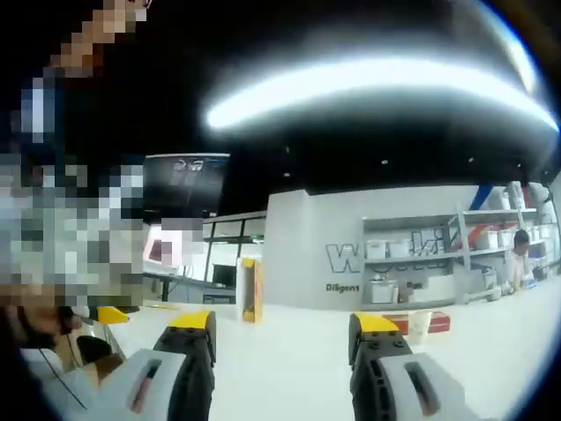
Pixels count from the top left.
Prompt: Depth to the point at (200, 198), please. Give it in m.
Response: 0.843 metres

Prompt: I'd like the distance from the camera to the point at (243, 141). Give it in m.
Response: 2.573 metres

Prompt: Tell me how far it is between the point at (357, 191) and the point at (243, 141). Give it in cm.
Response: 200.2 centimetres

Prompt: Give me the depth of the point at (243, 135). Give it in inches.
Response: 96.8 inches

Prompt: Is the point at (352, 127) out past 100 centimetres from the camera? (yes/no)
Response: yes

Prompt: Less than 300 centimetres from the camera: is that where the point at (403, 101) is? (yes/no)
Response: yes

